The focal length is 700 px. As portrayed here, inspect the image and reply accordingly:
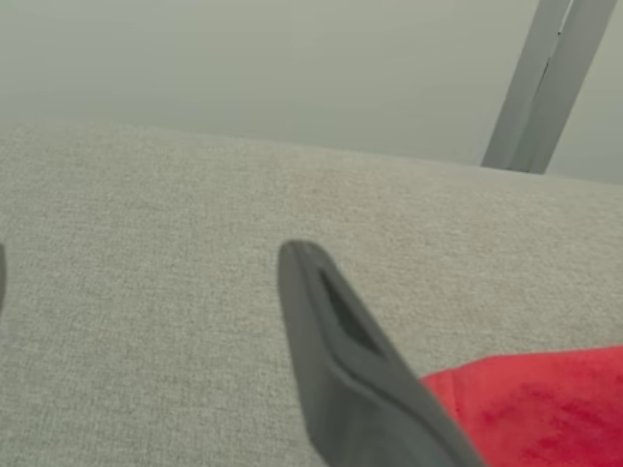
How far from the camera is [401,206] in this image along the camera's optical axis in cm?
43.8

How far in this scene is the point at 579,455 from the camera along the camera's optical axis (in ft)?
0.795

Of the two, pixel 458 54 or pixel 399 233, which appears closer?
pixel 399 233

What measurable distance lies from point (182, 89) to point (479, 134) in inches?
13.07

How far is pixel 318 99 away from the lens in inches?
31.43

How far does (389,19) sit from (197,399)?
588 mm

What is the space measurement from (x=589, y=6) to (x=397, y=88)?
0.195 m

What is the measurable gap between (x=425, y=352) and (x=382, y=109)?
53.1 centimetres

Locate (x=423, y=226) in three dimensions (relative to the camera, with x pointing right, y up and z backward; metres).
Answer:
(0.059, 0.004, -0.419)

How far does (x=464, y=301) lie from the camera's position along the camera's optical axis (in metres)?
0.360

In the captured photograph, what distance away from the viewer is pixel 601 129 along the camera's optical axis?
85.9cm

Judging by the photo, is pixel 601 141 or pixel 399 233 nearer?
pixel 399 233

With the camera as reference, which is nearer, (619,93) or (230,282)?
(230,282)

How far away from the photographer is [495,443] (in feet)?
0.770

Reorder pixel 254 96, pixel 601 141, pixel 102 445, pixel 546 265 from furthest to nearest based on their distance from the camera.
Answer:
1. pixel 601 141
2. pixel 254 96
3. pixel 546 265
4. pixel 102 445

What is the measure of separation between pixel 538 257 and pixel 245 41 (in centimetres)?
44.7

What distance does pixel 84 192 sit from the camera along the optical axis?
0.380 meters

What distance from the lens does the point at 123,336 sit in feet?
0.934

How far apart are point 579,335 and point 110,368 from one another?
0.214 meters

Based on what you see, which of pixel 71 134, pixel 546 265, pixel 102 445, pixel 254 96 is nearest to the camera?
pixel 102 445

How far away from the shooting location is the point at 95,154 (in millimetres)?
431

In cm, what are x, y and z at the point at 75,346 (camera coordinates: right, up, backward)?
(-9.5, -4.7, -27.3)

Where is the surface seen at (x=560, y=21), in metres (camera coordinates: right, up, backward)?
(0.244, 0.216, -0.791)
